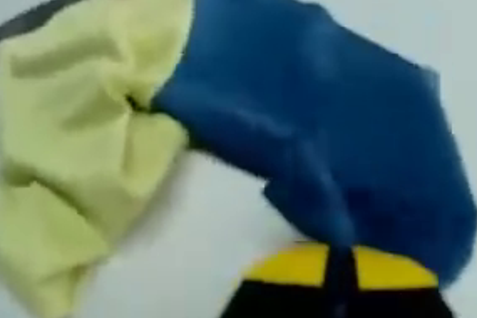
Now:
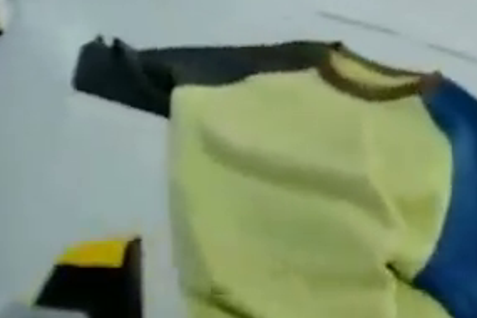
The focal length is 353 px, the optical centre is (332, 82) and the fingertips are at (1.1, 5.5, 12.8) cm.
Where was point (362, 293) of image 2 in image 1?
[103, 125]
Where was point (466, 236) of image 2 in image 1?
[204, 60]
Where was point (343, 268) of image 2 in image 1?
[89, 109]
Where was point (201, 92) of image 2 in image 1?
[19, 39]
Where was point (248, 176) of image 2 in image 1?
[39, 77]
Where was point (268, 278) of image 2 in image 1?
[42, 143]
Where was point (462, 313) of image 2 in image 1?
[199, 124]
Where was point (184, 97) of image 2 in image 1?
[6, 47]
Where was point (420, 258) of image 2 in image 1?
[155, 85]
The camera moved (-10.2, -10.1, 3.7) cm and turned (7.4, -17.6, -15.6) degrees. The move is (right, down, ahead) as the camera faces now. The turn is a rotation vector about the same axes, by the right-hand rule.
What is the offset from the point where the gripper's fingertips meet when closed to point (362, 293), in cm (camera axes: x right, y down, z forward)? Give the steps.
In image 1: (103, 125)
Lens distortion: too large to triangulate
Depth ≈ 17.5 cm
Right of the camera ≈ 1.7 cm
Down from the camera ≈ 12.1 cm
Offset = (right, down, depth) - fingertips = (1.7, 12.1, 17.5) - (1.1, 5.5, 12.8) = (0.6, 6.6, 4.7) cm
Would the fingertips close on that exact spot? no
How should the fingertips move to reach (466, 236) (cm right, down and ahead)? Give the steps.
In image 1: (204, 60)
Lens distortion: too large to triangulate
Depth ≈ 21.0 cm
Right of the camera ≈ 9.0 cm
Down from the camera ≈ 10.4 cm
Offset = (right, down, depth) - fingertips = (9.0, 10.4, 21.0) - (1.1, 5.5, 12.8) = (7.9, 4.9, 8.2) cm
Would the fingertips close on that exact spot? no
